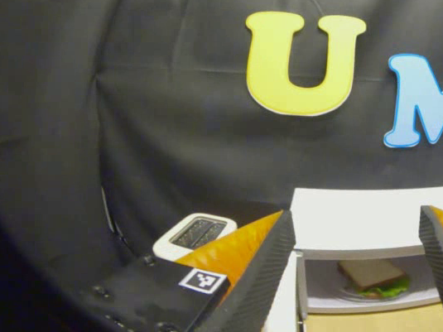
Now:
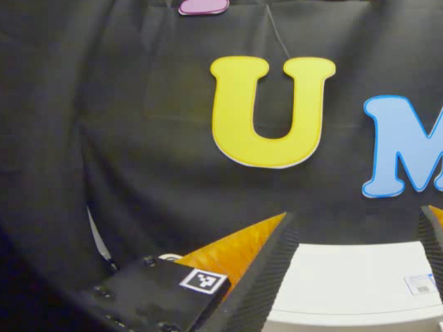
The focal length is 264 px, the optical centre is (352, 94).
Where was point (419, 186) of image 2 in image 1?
[432, 139]
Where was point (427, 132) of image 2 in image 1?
[441, 88]
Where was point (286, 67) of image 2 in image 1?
[321, 23]
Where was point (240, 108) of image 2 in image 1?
[276, 59]
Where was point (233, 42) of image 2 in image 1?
[266, 0]
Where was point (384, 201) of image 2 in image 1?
[402, 151]
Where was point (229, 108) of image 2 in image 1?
[265, 59]
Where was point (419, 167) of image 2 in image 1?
[433, 121]
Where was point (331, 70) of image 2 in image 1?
[362, 28]
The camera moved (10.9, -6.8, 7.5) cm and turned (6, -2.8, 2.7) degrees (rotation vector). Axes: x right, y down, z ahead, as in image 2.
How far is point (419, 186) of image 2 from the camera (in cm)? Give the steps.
In image 1: (432, 139)
Lens distortion: too large to triangulate
Estimated depth ≈ 67.5 cm
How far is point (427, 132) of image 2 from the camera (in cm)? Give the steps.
In image 1: (441, 88)
Lens distortion: too large to triangulate
Estimated depth ≈ 71.7 cm
